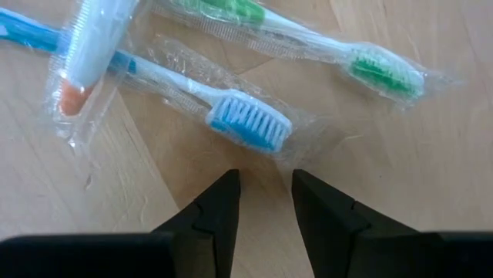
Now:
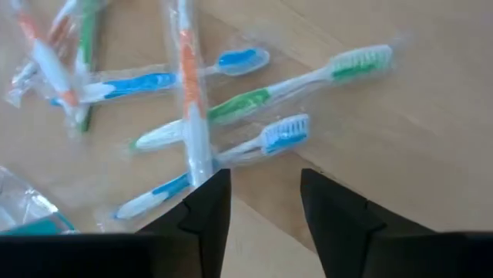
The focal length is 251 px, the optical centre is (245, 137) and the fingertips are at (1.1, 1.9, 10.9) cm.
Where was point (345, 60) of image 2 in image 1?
[382, 55]
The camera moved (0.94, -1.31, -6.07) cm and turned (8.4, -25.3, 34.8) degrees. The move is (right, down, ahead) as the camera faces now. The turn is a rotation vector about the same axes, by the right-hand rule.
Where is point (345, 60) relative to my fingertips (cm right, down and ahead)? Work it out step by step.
In image 1: (382, 55)
Lens distortion: small
Without the rotation = (382, 55) rotated by (-8.4, 25.3, -34.8) degrees = (459, -47)
Parallax in x = 459 − 345 = 114 px
Pixels from centre = 459 − 245 = 214 px
Depth = (focal length × move right − pixels from centre × move ahead) ÷ parallax = (251 × 0.94 − 214 × (-6.07)) ÷ 114 = (235.94 − (-1298.98)) ÷ 114 = 1534.92 ÷ 114 = 13.5 cm
Right of the camera = (x − centre x) × depth ÷ focal length = (345 − 245) × 13.5 ÷ 251 = 5.4 cm
Down from the camera = (y − centre y) × depth ÷ focal length = (60 − 137) × 13.5 ÷ 251 = -4.1 cm
From the fingertips = (right, down, depth) − fingertips = (5.4, -4.1, 13.5) − (1.1, 1.9, 10.9) = (4.3, -6.0, 2.6) cm
Between the fingers? no
